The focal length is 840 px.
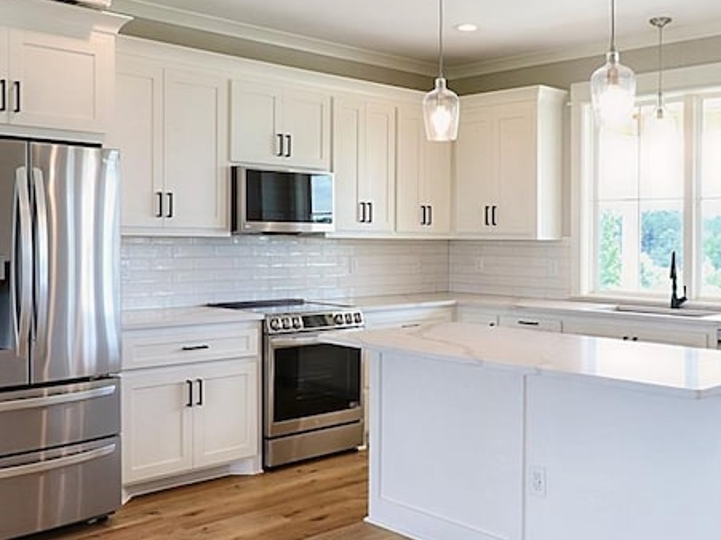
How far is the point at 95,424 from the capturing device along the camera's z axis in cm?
377

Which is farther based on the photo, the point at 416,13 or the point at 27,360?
the point at 416,13

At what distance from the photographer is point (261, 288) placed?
5.37 meters

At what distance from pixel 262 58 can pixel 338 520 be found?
9.65 ft

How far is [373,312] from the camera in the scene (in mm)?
5282

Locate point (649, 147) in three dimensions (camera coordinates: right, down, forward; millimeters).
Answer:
(1881, -795, 5477)

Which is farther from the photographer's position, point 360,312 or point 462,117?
point 462,117

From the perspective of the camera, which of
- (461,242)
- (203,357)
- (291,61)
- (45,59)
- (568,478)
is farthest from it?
(461,242)

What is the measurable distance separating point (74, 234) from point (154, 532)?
1.37 m

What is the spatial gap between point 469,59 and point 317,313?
8.15ft

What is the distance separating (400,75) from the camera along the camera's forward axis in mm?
6244

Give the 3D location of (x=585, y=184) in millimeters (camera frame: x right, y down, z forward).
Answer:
(1542, -585, 5761)

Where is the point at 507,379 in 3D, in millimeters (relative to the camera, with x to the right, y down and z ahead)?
(573, 427, 3284)

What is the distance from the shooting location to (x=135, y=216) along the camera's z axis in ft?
14.6

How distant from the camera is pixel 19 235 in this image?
3472mm

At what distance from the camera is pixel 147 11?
187 inches

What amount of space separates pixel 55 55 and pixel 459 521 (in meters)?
2.66

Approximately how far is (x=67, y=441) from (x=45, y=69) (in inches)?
64.2

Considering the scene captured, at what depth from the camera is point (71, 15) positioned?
12.2 feet

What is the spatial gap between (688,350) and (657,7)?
234 centimetres

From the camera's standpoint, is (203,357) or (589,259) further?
(589,259)

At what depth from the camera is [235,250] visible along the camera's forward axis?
5.24 metres

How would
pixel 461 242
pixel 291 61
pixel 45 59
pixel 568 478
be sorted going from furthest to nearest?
pixel 461 242, pixel 291 61, pixel 45 59, pixel 568 478
